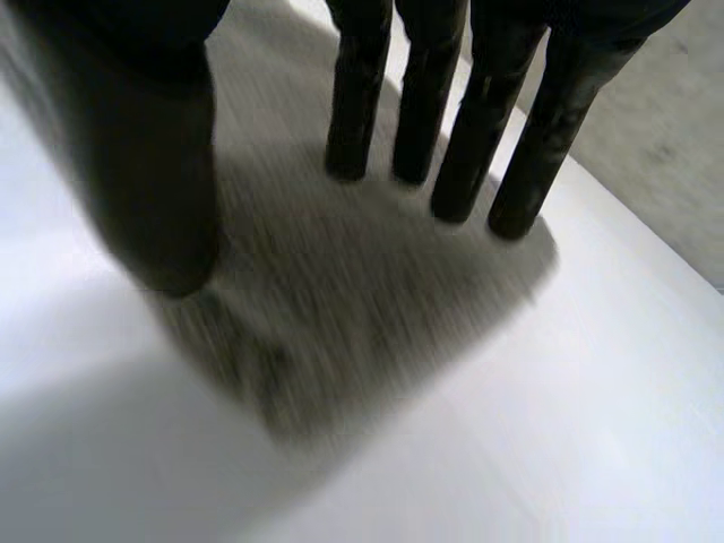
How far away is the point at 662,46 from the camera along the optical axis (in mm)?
533

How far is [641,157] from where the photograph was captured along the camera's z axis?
1.865 ft

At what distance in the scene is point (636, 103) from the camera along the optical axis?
56.1 centimetres

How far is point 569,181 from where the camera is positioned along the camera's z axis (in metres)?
0.52

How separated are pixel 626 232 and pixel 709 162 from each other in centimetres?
15.3

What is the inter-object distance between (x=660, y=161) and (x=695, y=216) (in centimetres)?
8.0

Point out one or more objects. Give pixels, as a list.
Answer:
- towel (341, 294)

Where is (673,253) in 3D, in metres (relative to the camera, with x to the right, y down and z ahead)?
(0.390, -0.017, 0.545)

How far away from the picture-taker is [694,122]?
52.8 centimetres

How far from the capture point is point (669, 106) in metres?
0.54

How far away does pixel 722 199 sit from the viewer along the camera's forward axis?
0.52m

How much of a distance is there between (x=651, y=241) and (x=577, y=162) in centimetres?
15.3

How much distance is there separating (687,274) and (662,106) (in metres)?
0.21

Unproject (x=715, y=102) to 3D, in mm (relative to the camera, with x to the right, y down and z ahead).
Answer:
(415, -192, 512)

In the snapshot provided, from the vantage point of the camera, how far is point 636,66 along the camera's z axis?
553 millimetres
